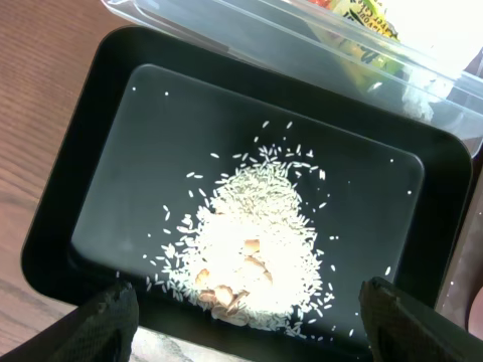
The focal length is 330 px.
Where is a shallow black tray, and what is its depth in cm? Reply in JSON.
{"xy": [146, 134], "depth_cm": 25.1}
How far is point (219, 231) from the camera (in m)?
0.25
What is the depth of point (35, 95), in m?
0.25
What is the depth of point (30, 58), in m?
0.25
